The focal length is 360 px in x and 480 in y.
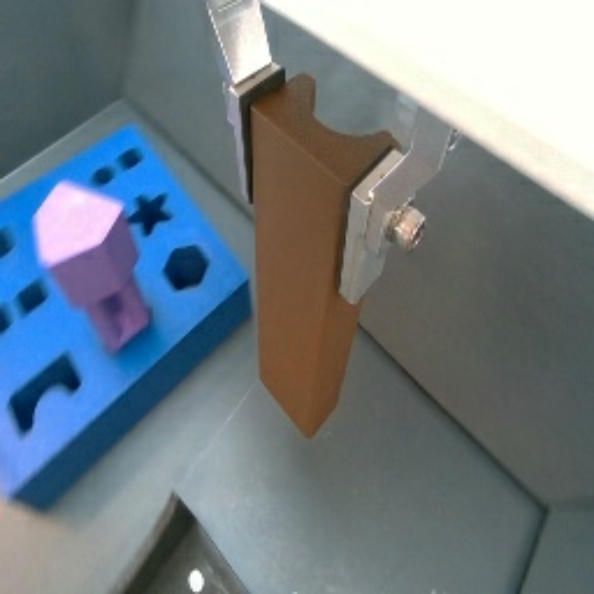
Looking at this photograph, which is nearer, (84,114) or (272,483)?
(272,483)

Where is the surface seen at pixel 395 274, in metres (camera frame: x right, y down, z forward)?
(0.104, -0.016, 0.355)

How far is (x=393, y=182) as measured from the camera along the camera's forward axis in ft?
0.35

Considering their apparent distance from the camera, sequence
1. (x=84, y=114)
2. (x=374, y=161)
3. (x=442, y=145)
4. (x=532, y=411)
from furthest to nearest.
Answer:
1. (x=84, y=114)
2. (x=532, y=411)
3. (x=374, y=161)
4. (x=442, y=145)

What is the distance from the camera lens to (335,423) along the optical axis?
34.1 centimetres

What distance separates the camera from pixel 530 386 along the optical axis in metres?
0.31

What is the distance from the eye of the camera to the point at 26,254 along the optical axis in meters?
0.35

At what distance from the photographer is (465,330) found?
0.33m

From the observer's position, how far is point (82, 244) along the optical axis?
0.752 feet

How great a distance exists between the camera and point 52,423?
28.2cm

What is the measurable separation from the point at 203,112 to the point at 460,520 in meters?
0.44

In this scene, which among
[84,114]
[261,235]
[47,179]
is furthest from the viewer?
[84,114]

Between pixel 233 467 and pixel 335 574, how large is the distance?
107 mm

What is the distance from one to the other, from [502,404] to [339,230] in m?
0.28

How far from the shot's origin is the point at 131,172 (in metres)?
0.40

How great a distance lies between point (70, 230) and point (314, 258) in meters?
0.18

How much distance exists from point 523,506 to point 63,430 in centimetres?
38.8

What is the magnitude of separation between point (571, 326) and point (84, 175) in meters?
0.48

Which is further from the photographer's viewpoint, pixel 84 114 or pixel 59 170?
pixel 84 114

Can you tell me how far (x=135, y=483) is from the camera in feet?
1.03

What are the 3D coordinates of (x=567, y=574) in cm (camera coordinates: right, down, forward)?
(21.0, 15.8, 27.2)

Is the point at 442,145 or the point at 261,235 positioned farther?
the point at 261,235

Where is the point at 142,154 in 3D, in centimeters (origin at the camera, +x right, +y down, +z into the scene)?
(-16.8, -12.2, 41.2)
